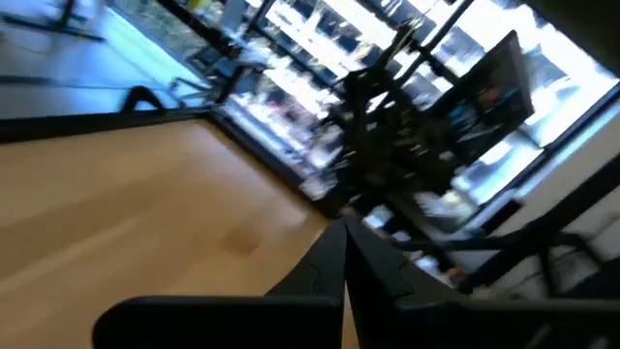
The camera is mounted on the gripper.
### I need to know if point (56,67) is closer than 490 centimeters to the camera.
Yes.

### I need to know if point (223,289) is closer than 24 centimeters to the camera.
No.

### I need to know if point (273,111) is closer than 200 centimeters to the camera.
No.

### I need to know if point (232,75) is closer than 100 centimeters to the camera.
No.

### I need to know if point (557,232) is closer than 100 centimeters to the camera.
Yes.

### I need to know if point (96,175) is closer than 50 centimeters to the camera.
Yes.

